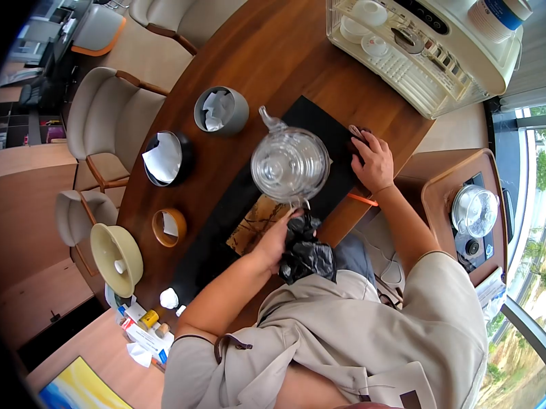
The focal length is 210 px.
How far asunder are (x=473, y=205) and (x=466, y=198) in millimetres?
38

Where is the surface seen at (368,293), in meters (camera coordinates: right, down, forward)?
(0.233, 0.223, 0.450)

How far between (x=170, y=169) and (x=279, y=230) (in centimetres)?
49.7

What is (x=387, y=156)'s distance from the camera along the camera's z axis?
0.425 metres

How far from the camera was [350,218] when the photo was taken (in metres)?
0.555

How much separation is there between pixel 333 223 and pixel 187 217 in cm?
45.7

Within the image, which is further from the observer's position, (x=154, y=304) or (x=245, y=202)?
(x=154, y=304)

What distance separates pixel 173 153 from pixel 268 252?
0.532 meters

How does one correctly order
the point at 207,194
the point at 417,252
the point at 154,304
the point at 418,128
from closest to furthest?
the point at 417,252 → the point at 418,128 → the point at 207,194 → the point at 154,304

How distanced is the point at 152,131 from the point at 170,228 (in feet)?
1.220

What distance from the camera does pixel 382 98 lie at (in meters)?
0.467

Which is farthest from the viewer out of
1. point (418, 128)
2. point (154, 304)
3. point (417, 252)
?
point (154, 304)

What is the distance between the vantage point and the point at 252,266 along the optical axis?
32.8 centimetres

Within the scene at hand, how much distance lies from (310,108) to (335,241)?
0.371 m

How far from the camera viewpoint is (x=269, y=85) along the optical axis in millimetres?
544

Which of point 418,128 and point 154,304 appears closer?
point 418,128

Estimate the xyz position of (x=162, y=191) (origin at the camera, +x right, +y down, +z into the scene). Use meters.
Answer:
(-0.407, -0.046, 0.696)

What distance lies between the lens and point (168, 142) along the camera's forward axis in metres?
0.639

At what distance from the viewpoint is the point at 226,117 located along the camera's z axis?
56.4cm

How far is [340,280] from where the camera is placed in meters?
0.478

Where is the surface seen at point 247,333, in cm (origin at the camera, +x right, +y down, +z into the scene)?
(-4.3, 19.5, 27.4)

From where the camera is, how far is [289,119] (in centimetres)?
51.2
